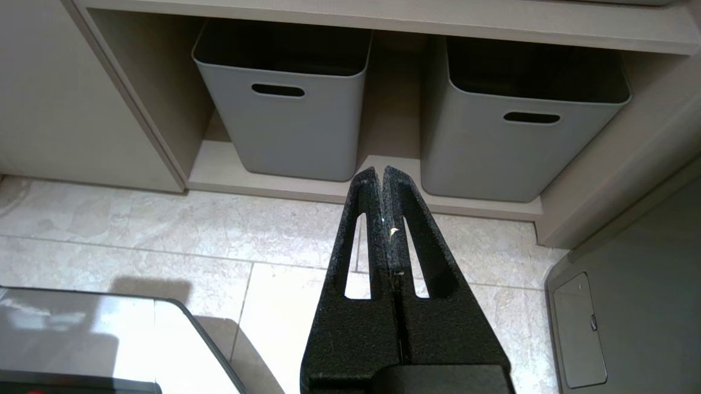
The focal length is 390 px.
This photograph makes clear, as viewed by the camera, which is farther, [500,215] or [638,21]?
[500,215]

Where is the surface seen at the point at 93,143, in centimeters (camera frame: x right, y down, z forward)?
(-45.8, -9.5, 68.3)

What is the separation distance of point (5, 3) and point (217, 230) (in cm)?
47.3

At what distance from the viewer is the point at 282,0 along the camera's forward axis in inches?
17.68

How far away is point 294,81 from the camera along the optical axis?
555 millimetres

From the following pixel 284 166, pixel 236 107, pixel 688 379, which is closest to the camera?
pixel 688 379

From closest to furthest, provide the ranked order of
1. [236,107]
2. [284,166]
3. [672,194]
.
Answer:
[672,194] < [236,107] < [284,166]

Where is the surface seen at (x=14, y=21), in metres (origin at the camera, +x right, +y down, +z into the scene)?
(-0.409, -0.214, 0.463)

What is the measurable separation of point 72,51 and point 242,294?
46.4cm

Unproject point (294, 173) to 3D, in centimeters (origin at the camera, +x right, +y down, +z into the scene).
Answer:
(-11.6, -4.9, 79.9)

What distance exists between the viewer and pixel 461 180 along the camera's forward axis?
2.394 feet

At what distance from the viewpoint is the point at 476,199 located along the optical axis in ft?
2.609

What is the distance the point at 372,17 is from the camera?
43.9 centimetres

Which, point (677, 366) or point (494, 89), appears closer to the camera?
point (677, 366)

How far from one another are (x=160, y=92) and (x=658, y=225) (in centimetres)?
76.9

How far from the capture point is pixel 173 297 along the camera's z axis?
72.1cm

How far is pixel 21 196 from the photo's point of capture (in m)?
0.816

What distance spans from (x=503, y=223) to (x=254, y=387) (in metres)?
0.581

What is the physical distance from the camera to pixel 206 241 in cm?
77.7

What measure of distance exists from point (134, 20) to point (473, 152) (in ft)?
1.826

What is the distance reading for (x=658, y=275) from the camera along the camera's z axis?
0.470 m

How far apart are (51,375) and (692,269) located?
71.7 cm

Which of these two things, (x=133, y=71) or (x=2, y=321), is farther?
(x=133, y=71)
